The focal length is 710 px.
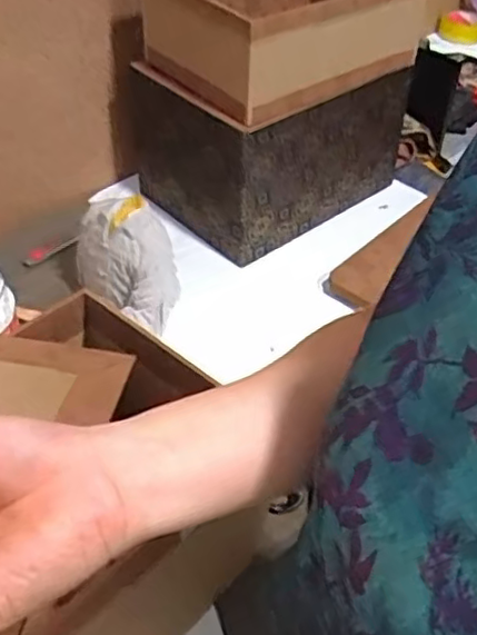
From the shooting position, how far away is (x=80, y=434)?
0.31 meters

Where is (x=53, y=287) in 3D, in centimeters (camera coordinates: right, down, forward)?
(-27.0, -4.5, 104.5)

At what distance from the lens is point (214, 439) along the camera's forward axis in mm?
334

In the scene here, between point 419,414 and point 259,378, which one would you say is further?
point 259,378

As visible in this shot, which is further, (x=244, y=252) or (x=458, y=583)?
(x=244, y=252)

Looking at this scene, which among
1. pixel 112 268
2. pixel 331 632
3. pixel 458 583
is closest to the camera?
pixel 458 583

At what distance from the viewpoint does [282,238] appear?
1.09m

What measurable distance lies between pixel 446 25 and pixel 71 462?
1.62 meters

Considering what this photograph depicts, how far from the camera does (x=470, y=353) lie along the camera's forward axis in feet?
0.75

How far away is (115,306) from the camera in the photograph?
3.134 ft

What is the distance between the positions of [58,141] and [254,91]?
0.42 meters

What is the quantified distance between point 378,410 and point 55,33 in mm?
982

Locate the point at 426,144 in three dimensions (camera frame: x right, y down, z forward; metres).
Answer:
(0.448, -0.414, 1.651)

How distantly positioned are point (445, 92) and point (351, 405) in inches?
62.16

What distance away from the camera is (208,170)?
1107mm

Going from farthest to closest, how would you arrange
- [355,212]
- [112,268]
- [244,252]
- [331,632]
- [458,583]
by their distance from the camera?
[355,212] > [244,252] > [112,268] > [331,632] > [458,583]

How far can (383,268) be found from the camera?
1.04 meters

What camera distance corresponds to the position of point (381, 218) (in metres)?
1.23

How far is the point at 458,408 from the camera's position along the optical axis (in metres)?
0.23

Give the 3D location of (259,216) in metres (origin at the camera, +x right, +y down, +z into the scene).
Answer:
(0.031, -0.147, 1.021)

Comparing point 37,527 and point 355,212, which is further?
point 355,212

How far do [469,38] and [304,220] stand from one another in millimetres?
864

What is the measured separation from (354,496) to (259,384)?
126mm
